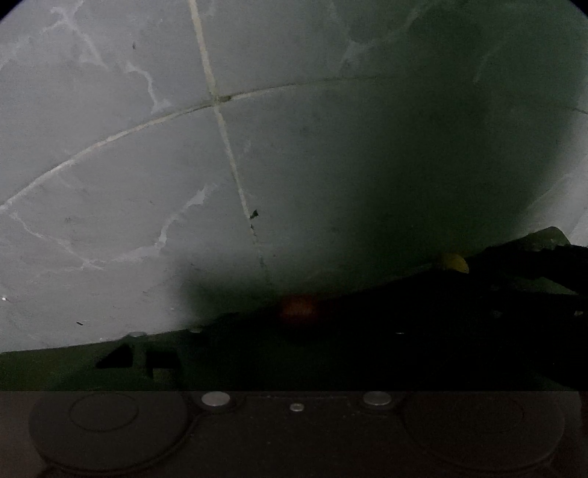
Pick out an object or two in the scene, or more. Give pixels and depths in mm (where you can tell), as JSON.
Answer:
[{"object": "grey tiled floor", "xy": [110, 184], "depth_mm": 73}, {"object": "yellow fruit", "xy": [455, 262], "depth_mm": 168}, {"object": "dark green mat", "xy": [55, 364]}, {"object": "red fruit", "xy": [298, 308], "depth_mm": 149}]

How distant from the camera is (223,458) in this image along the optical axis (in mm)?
42

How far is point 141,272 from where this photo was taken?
107mm

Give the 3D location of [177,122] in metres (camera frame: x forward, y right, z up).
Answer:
(0.066, -0.034, 0.036)

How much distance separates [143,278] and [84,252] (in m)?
0.031

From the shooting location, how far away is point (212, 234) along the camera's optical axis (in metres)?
0.101

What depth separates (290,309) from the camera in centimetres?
14.9

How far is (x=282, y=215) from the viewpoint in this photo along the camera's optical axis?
0.104 meters

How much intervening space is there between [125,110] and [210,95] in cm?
2.5

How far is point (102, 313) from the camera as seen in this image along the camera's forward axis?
12.4 cm

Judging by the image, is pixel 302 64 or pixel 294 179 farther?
pixel 294 179

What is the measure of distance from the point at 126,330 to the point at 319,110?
6.23 inches

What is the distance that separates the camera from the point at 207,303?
137mm

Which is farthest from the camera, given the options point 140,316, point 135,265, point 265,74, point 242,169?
point 140,316

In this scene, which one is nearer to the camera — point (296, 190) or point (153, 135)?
point (153, 135)

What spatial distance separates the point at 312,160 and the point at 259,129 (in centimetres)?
2.2

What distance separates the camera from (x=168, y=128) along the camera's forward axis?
0.217 ft

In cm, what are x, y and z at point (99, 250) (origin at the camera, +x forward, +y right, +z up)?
(9.2, -8.3, 0.0)
